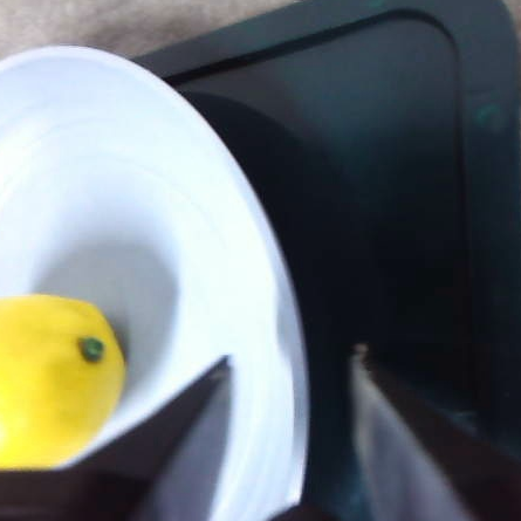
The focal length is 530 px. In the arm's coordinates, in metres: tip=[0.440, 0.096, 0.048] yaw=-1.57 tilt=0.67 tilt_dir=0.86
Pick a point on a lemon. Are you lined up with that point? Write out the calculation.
Lemon: pixel (9, 379)
Spot straight below the gripper: (302, 391)
Gap right in the picture: about -0.069 m
Gap up in the picture: about 0.000 m
Picture right, in the arm's axes = (cos(yaw), sin(yaw)) = (cos(-1.57), sin(-1.57)) = (0.001, -1.000)
Picture up, in the arm's axes = (-sin(yaw), cos(yaw)) = (1.000, 0.001)
Move = gap right * picture right + gap up * picture up = -0.069 * (0.001, -1.000) + 0.000 * (1.000, 0.001) = (0.000, 0.069) m
Target = tip + move = (0.440, 0.096) + (0.000, 0.069) = (0.440, 0.165) m
Length of the move = sqrt(0.000^2 + 0.069^2) = 0.069 m
Lined up (within 0.02 m)? 0.069 >= 0.02, so no
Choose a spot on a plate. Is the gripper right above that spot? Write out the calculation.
Plate: pixel (86, 198)
Spot straight below the gripper: (302, 391)
Gap right in the picture: about -0.088 m
Gap up in the picture: about 0.054 m
Picture right, in the arm's axes = (cos(yaw), sin(yaw)) = (cos(-1.57), sin(-1.57)) = (0.001, -1.000)
Picture up, in the arm's axes = (-sin(yaw), cos(yaw)) = (1.000, 0.001)
Move = gap right * picture right + gap up * picture up = -0.088 * (0.001, -1.000) + 0.054 * (1.000, 0.001) = (0.054, 0.088) m
Target = tip + move = (0.440, 0.096) + (0.054, 0.088) = (0.494, 0.184) m
Length of the move = sqrt(0.054^2 + 0.088^2) = 0.103 m
Lined up (within 0.02 m)? 0.103 >= 0.02, so no
